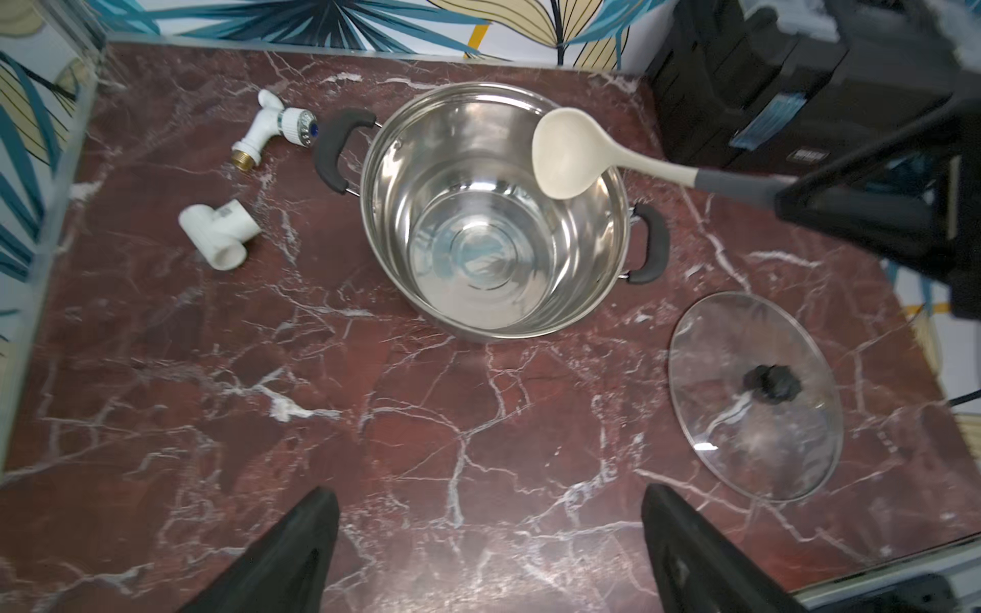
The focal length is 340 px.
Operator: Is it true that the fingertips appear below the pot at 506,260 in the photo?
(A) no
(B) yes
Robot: (B)
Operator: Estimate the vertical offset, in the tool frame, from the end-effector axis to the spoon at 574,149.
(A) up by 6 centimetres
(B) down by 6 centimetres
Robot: (A)
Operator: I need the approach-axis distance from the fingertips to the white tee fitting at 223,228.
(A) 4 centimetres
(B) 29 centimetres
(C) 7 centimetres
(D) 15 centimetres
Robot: (B)
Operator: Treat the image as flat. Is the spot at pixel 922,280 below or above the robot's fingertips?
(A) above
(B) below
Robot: (A)
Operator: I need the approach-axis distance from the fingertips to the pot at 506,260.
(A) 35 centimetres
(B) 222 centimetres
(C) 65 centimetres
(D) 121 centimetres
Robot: (A)
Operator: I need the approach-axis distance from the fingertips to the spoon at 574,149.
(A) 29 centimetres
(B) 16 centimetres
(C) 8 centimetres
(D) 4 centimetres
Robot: (A)
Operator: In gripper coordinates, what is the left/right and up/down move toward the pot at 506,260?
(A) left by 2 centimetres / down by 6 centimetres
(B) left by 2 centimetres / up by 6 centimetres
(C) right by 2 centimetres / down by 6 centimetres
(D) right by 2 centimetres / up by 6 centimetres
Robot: (C)
